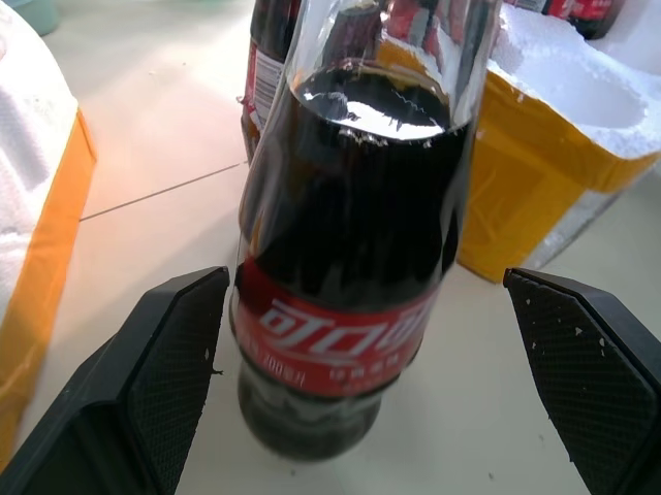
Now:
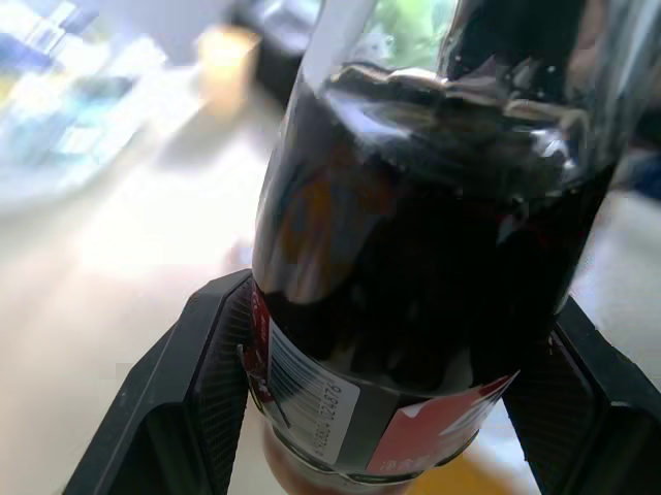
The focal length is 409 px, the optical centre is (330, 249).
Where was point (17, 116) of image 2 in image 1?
out of view
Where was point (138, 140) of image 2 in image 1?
out of view
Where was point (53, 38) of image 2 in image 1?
out of view
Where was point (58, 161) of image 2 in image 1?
out of view
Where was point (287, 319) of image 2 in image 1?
on the gripper
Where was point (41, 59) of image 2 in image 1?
out of view
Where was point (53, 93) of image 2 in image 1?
out of view
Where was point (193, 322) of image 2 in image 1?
on the gripper
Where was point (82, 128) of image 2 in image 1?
out of view
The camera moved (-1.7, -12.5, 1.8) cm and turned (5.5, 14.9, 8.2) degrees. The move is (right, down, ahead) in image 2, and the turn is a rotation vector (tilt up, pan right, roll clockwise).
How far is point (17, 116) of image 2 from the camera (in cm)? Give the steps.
Match in image 1: out of view, so can't triangulate
Depth by eye: about 31.0 cm
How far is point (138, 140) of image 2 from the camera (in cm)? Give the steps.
Match in image 1: out of view, so can't triangulate
Depth by eye: about 40.3 cm
